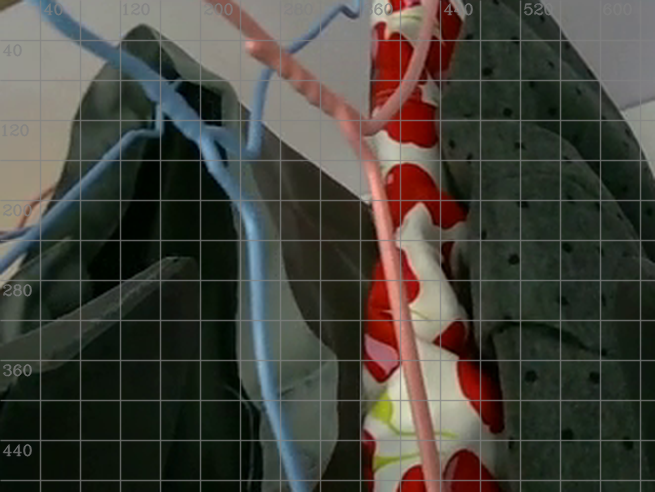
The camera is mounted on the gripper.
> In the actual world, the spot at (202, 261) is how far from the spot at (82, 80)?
451 millimeters
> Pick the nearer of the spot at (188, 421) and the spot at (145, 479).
the spot at (145, 479)
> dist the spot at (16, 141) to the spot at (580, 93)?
630 millimeters
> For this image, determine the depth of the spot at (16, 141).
801 millimeters
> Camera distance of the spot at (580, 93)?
334 millimeters
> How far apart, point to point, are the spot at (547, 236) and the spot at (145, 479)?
187 millimeters
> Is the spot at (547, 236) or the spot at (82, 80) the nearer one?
the spot at (547, 236)
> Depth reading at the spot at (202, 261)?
341 millimeters
